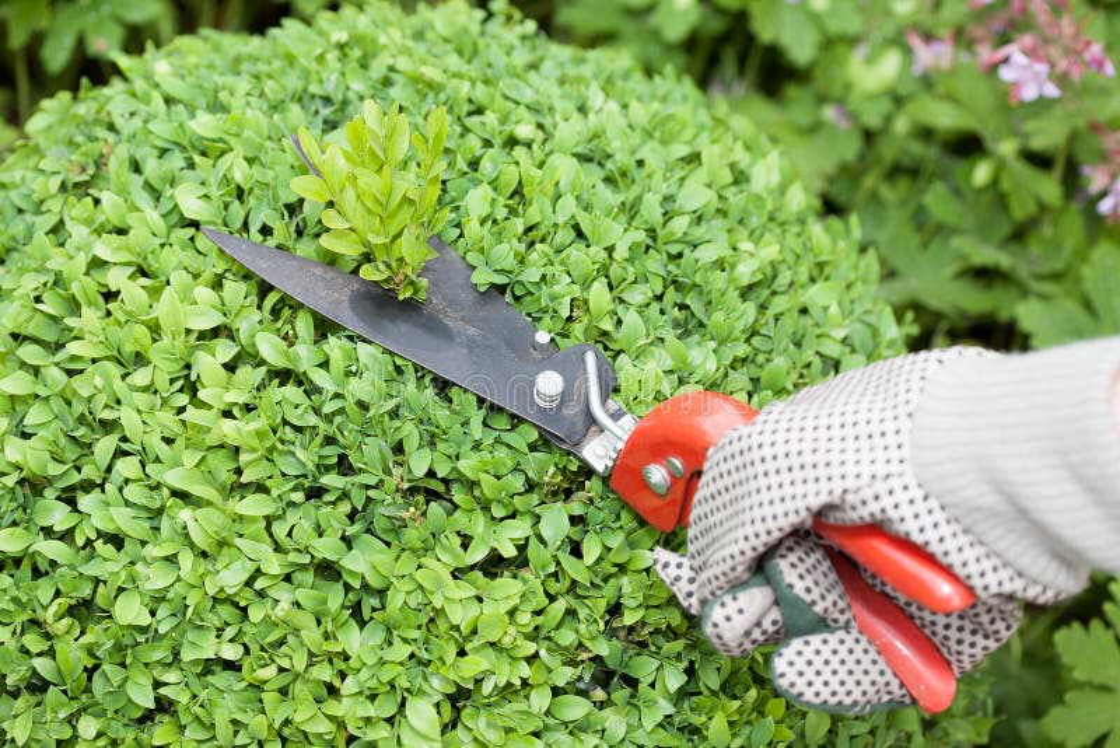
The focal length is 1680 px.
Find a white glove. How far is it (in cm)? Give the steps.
Pixel: (793, 565)
Edges: (793, 397), (877, 705)
Apparent size = sqrt((877 - 793)**2 + (705 - 397)**2) = 319 px
Real size ~ 10.8 cm
Depth = focal length * real size / apparent size = 1680 * 10.8 / 319 = 56.9 cm
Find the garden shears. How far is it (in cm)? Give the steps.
Pixel: (606, 430)
Edges: (203, 229), (954, 677)
Apparent size = sqrt((954 - 203)**2 + (677 - 229)**2) = 874 px
Real size ~ 32.7 cm
Depth = focal length * real size / apparent size = 1680 * 32.7 / 874 = 62.9 cm
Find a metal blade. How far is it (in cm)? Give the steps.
Pixel: (443, 332)
Edges: (205, 229), (602, 399)
Apparent size = sqrt((602 - 205)**2 + (399 - 229)**2) = 432 px
Real size ~ 16.5 cm
Depth = focal length * real size / apparent size = 1680 * 16.5 / 432 = 64.2 cm
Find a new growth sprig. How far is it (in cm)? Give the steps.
Pixel: (380, 194)
Edges: (367, 101), (398, 297)
Apparent size = sqrt((398 - 367)**2 + (297 - 101)**2) = 198 px
Real size ~ 7.3 cm
Depth = focal length * real size / apparent size = 1680 * 7.3 / 198 = 61.9 cm
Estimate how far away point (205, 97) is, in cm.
73.0
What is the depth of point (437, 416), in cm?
62.8
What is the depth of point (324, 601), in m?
0.608
